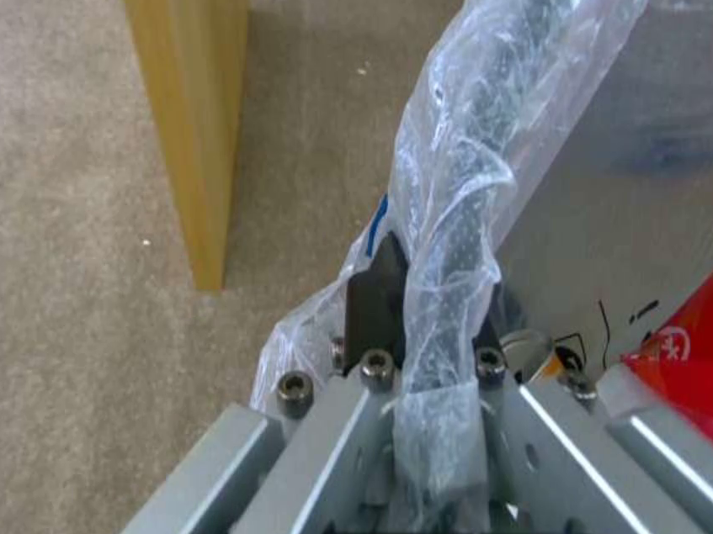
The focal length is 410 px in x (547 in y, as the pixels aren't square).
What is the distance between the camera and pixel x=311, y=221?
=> 0.490 metres
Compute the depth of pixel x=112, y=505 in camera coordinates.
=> 0.341 metres
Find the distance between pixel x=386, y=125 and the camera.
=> 0.581 metres
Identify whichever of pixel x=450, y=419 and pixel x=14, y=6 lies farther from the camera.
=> pixel x=14, y=6
